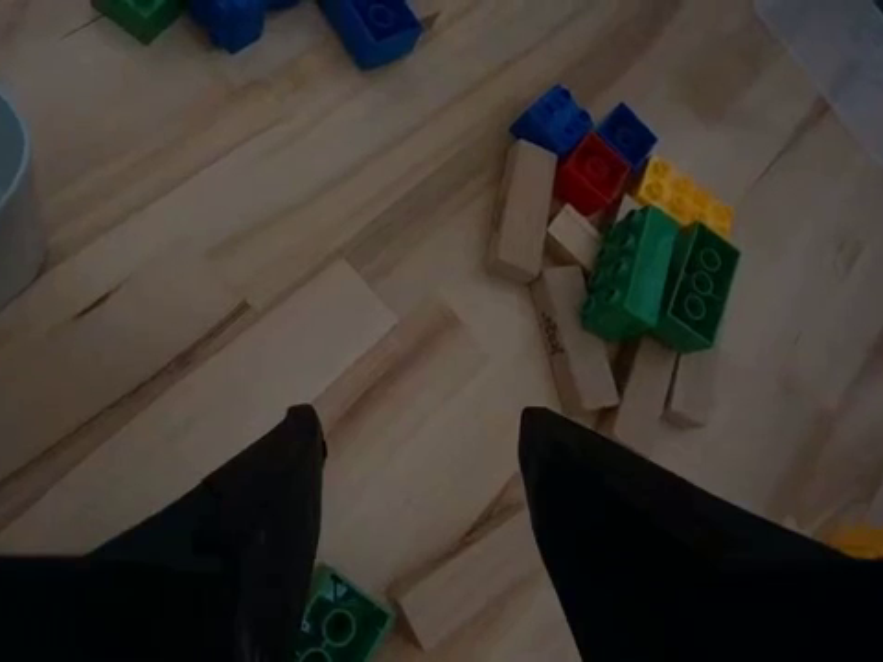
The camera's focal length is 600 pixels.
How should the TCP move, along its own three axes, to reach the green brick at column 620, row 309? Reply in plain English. In the end effector's frame, the offset from the fingertips to the green brick at column 620, row 309 is 106 millimetres to the right, 29 millimetres down and 172 millimetres forward.
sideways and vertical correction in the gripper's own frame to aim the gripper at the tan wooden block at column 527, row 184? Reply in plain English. Move 71 millimetres to the right and 23 millimetres up.
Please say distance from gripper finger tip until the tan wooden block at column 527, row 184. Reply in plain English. approx 241 millimetres
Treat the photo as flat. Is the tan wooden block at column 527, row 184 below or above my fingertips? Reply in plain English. The tan wooden block at column 527, row 184 appears above the fingertips in the photo.
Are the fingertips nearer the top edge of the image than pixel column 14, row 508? Yes.
